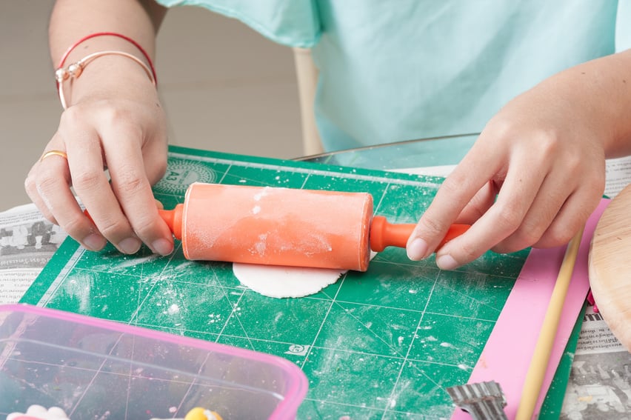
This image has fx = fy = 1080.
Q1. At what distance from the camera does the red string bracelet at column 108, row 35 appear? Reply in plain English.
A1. The camera's distance to the red string bracelet at column 108, row 35 comes out to 69.8 centimetres.

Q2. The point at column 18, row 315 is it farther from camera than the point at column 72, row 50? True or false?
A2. false

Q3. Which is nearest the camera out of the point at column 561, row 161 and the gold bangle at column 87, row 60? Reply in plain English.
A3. Of the point at column 561, row 161 and the gold bangle at column 87, row 60, the lower depth value goes to the point at column 561, row 161.

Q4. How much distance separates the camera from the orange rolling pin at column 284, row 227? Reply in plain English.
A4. Looking through the camera, the orange rolling pin at column 284, row 227 is about 59.9 centimetres away.

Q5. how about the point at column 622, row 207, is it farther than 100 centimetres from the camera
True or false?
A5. false

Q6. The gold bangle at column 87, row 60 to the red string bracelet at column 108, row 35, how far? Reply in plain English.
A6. A straight line from the gold bangle at column 87, row 60 to the red string bracelet at column 108, row 35 would be 2.4 centimetres long.

